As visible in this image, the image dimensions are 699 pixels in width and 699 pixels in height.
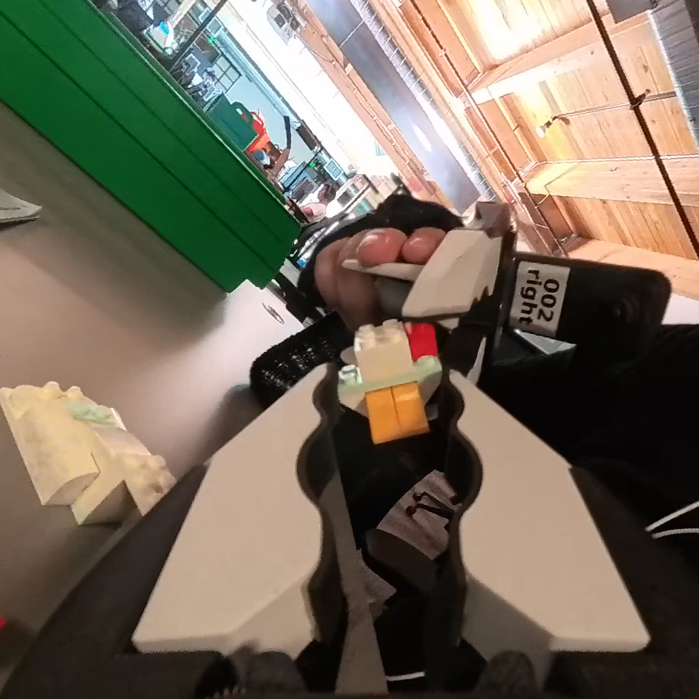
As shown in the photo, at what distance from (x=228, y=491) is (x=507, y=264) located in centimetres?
19.5

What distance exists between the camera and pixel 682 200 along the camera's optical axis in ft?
11.977

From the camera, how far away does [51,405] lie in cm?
16.4

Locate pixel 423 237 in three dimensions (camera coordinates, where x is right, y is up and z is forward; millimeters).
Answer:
(31, 43, 191)

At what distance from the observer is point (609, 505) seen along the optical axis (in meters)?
0.077

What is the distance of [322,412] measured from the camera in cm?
11.1

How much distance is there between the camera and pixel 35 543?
0.134m

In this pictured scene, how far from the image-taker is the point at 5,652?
0.350 feet

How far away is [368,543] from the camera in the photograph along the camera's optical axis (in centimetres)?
53.4

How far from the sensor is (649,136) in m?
3.204

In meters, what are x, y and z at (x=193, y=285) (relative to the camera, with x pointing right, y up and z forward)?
(-0.132, 0.050, 0.433)

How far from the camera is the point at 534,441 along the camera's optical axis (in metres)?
0.095

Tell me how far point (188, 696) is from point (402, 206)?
20.5 cm

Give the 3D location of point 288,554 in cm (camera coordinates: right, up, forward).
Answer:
(-1.0, -3.4, 7.2)
